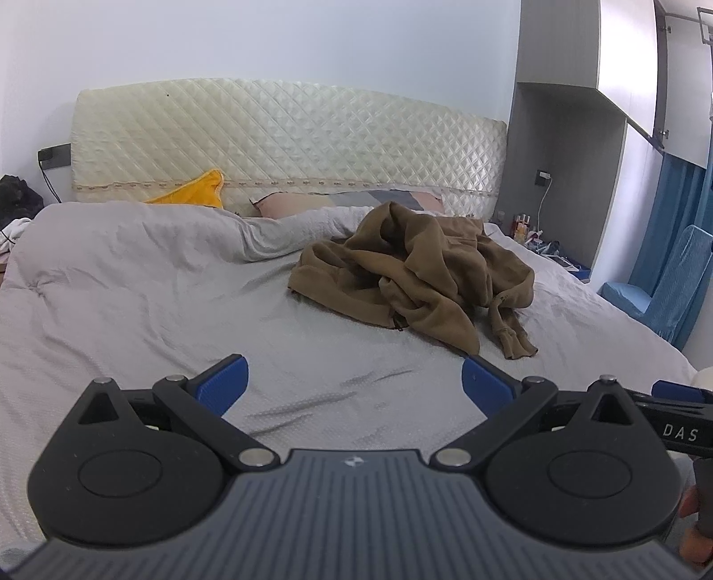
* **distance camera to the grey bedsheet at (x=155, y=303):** 60 centimetres
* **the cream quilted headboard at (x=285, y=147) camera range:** 105 centimetres
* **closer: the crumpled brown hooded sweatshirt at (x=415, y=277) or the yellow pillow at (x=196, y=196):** the crumpled brown hooded sweatshirt
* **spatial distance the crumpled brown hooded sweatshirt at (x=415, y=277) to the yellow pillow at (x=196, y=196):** 71 centimetres
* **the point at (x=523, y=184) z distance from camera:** 152 centimetres
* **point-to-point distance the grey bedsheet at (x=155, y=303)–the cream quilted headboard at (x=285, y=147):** 71 centimetres
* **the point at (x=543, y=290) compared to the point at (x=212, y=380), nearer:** the point at (x=212, y=380)
